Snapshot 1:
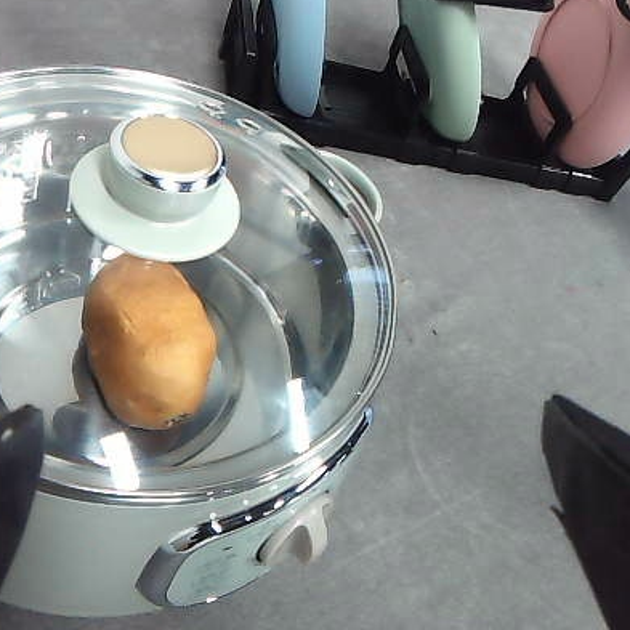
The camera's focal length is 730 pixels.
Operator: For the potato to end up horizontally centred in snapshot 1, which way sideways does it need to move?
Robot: right
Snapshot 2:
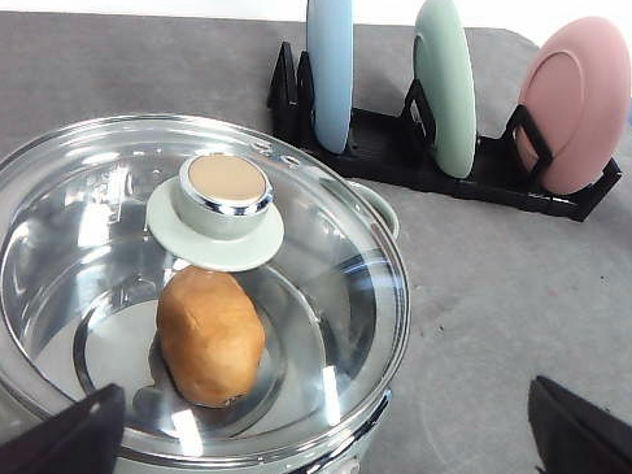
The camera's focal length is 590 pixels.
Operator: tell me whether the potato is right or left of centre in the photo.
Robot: left
